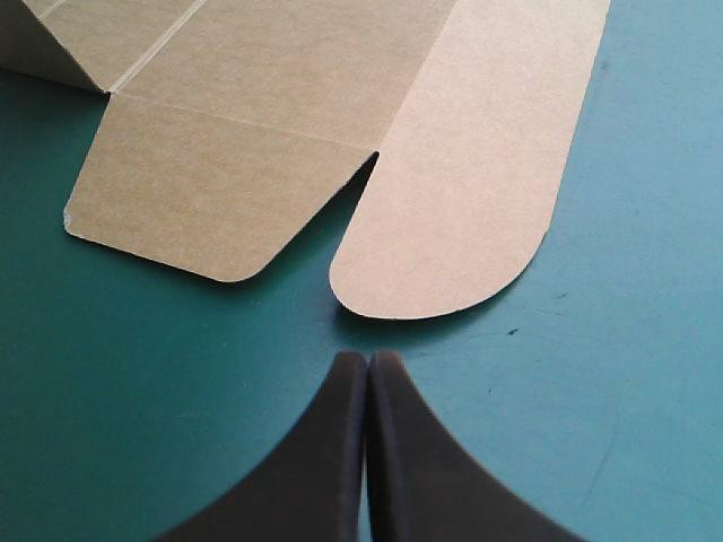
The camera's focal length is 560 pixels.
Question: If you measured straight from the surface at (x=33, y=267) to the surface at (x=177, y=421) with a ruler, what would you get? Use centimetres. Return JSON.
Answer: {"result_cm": 11.9}

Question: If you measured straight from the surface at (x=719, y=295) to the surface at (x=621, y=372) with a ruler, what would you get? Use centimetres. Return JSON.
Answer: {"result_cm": 7.0}

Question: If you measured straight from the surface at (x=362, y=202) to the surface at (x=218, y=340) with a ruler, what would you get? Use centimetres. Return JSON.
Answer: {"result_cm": 10.6}

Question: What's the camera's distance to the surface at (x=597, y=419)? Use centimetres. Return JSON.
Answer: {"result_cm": 24.4}

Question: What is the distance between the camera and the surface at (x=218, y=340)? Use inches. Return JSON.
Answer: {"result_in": 10.5}

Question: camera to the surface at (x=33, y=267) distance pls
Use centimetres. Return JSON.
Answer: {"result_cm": 29.0}

